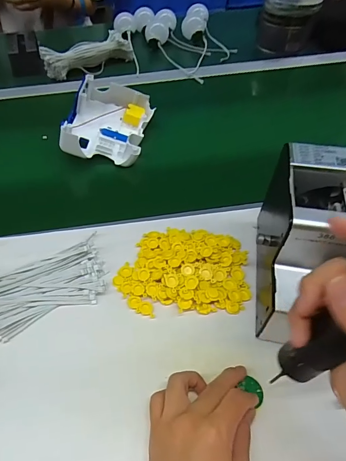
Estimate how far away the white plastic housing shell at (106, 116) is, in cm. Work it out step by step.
Edge pixels: (60, 125), (140, 152)
Actual size ≈ 15.5 cm
Apparent size = √((140 − 60)² + (152 − 125)²) = 84 px
Focal length ≈ 340 px
Distance from the camera = focal length × actual size / apparent size = 340 × 15.5 / 84 = 62.7 cm
